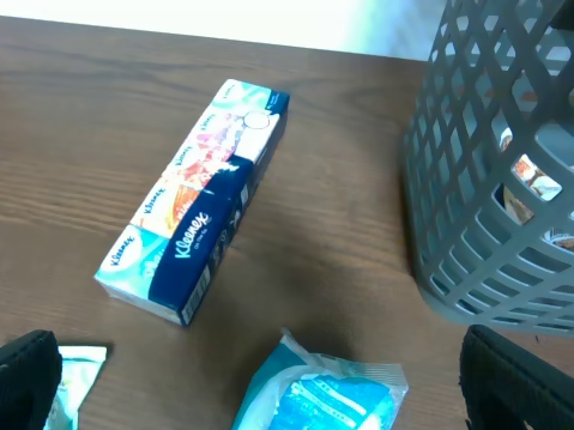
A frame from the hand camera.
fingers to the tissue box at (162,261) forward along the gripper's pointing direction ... 18.7 cm.
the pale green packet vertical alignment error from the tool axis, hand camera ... 0.4 cm down.
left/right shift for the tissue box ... 6.3 cm to the left.
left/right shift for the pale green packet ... 3.9 cm to the left.
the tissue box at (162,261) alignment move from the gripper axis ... 6.3 cm to the left, then 9.4 cm down.
